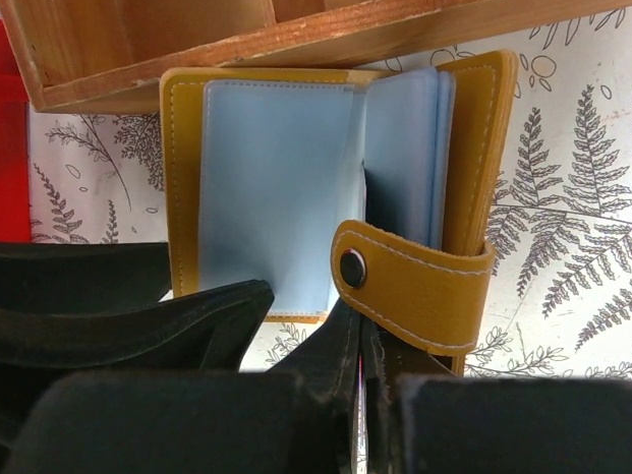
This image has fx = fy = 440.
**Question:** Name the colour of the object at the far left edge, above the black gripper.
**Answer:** It is bright red.

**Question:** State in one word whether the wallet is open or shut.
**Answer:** Open

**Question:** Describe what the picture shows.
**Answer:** A black gripper reaches over a mustard-coloured wallet with pale blue plastic sleeves, lying beside a wooden box on a white surface printed with black fern and leaf drawings.

**Question:** whats closer to the camera the card holder located at (276,188) or the spot at pixel (361,305)
Use a full sentence.
**Answer:** In the depth comparison of the card holder located at (276,188) and the spot at pixel (361,305), the closer one is the spot at pixel (361,305).

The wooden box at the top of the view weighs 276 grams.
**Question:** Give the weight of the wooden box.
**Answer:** 276 grams

